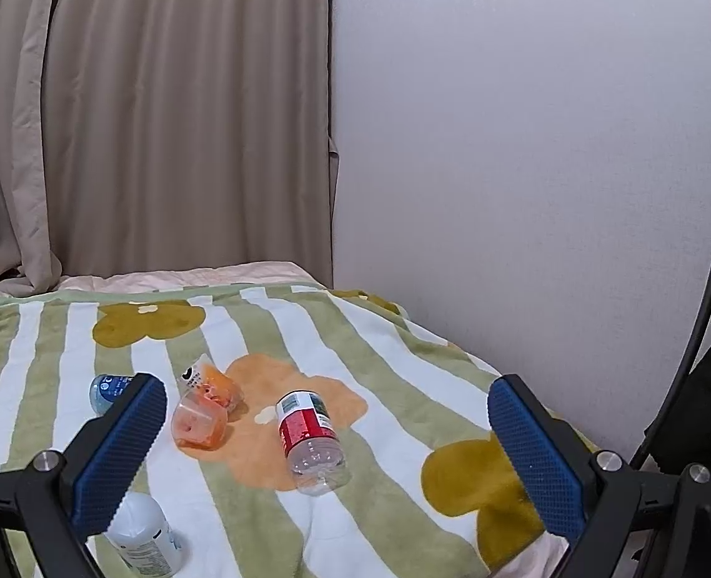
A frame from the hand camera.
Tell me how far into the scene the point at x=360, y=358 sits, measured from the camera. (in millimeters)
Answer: 608
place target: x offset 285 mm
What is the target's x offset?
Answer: 285 mm
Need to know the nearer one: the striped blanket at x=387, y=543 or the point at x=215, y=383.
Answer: striped blanket
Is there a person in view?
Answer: No, nobody is visible.
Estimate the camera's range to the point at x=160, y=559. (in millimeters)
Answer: 235
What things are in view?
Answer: Bottles, a blue can-like item, orange containers, a patterned blanket, curtains, gripper fingers
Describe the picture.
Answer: Two gripper fingers frame a bed with a striped, flowered blanket holding bottles and small containers, with a curtain and a plain wall behind.
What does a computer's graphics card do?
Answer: It processes and produces the images shown on the screen.
